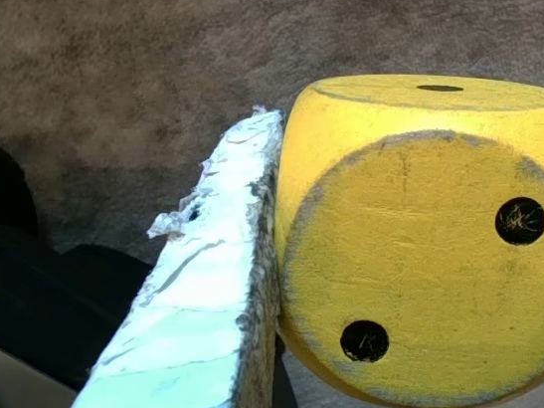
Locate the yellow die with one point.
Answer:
(435, 239)

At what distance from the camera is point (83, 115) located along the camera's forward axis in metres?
0.539

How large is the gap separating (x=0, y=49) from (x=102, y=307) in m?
0.256

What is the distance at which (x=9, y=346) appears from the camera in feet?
1.085

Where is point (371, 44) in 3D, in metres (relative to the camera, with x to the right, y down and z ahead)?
(0.075, -0.119, 0.472)

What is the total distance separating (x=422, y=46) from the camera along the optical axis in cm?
46.5

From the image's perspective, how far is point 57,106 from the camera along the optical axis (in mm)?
540

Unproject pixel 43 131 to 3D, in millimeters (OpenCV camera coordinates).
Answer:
(-180, -59, 552)

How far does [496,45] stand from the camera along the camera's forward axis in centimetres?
45.5

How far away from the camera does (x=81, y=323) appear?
365 mm

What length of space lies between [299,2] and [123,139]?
0.598 feet

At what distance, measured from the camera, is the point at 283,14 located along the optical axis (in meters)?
0.476

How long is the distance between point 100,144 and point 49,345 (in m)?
0.236

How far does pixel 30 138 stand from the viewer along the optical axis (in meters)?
0.556
